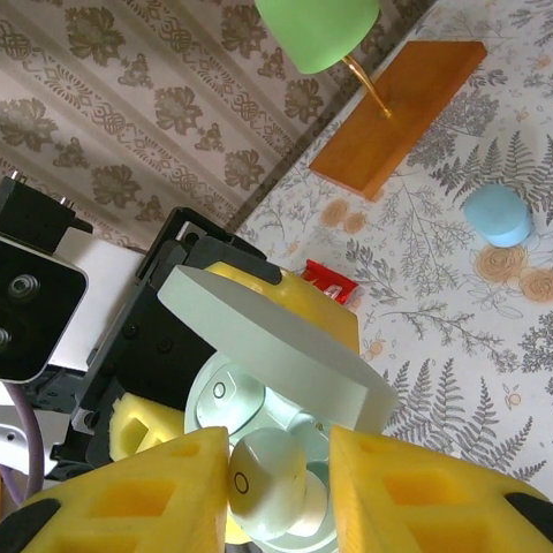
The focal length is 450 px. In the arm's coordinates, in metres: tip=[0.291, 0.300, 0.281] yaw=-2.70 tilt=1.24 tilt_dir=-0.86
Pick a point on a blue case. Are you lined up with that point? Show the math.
Blue case: pixel (498, 214)
Where the gripper would land if lowered vertically: (282, 447)
Error right in the picture ~ 0.048 m
Error up in the picture ~ 0.239 m
Picture right, in the arm's axes = (cos(yaw), sin(yaw)) = (cos(-2.70), sin(-2.70)) = (-0.904, -0.427)
Picture up, in the arm's axes = (-sin(yaw), cos(yaw)) = (0.427, -0.904)
Move = error right * picture right + error up * picture up = 0.048 * (-0.904, -0.427) + 0.239 * (0.427, -0.904) = (0.059, -0.237) m
New position = tip + move = (0.291, 0.300) + (0.059, -0.237) = (0.350, 0.063) m
Length of the move = sqrt(0.059**2 + (-0.237)**2) = 0.244 m
Lined up (within 0.02 m)? 0.244 >= 0.02, so no
